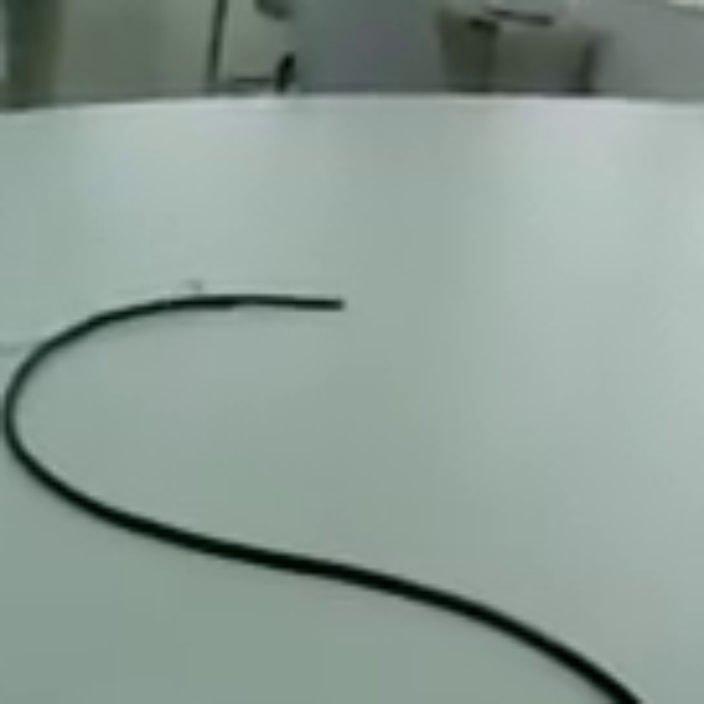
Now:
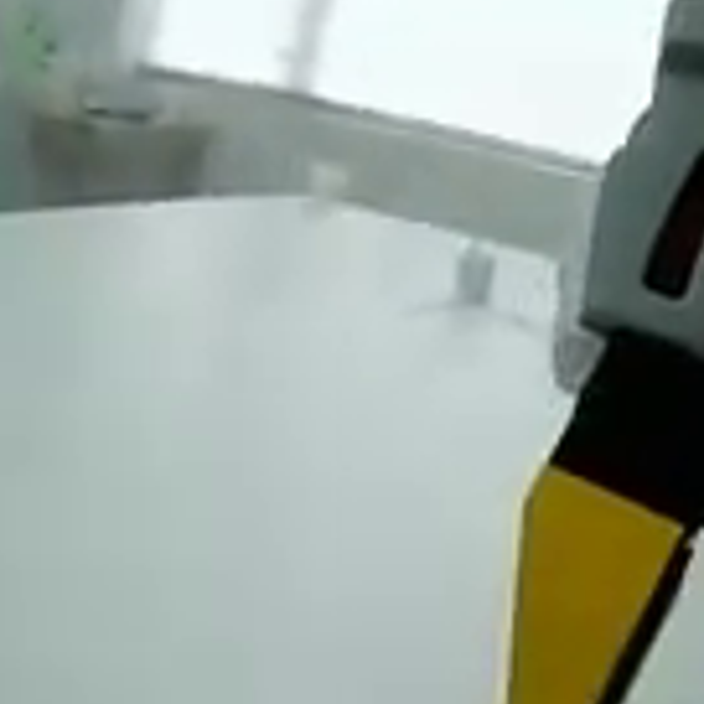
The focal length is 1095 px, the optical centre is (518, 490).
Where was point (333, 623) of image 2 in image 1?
out of view
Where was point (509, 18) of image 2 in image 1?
out of view
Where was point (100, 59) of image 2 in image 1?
out of view
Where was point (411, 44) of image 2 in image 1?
out of view
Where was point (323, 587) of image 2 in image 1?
out of view
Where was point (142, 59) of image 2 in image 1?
out of view
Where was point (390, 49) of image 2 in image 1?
out of view
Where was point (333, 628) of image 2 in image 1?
out of view
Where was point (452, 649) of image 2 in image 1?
out of view
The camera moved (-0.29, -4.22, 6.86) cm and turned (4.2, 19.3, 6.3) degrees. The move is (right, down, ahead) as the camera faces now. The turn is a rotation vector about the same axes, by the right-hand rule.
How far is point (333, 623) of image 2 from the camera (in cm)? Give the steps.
Match in image 1: out of view, so can't triangulate
Depth ≈ 57.9 cm
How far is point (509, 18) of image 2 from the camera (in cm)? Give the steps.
Match in image 1: out of view, so can't triangulate
Depth ≈ 251.1 cm
